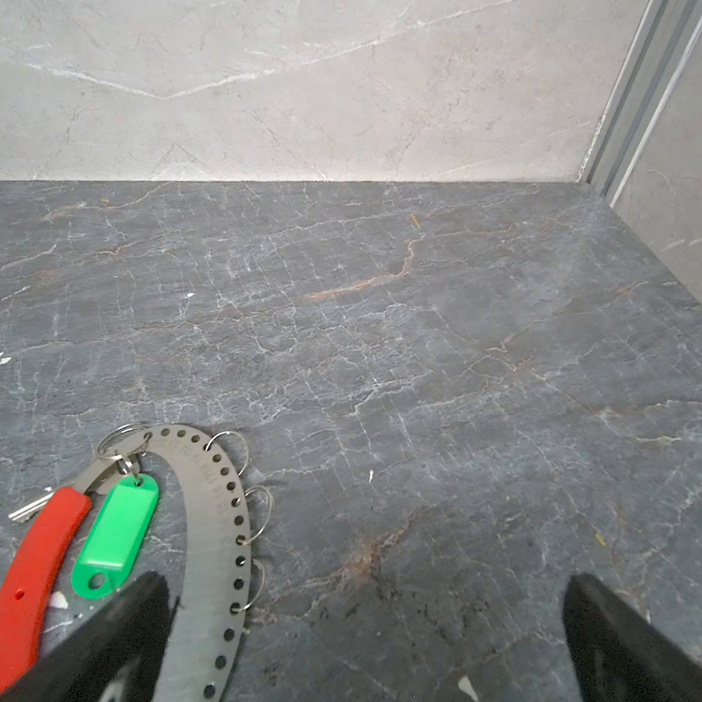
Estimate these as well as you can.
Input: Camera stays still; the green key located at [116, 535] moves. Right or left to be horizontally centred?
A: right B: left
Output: A: right
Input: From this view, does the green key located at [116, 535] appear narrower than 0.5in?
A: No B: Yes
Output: A: No
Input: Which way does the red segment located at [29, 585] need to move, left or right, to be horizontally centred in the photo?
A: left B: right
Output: B: right
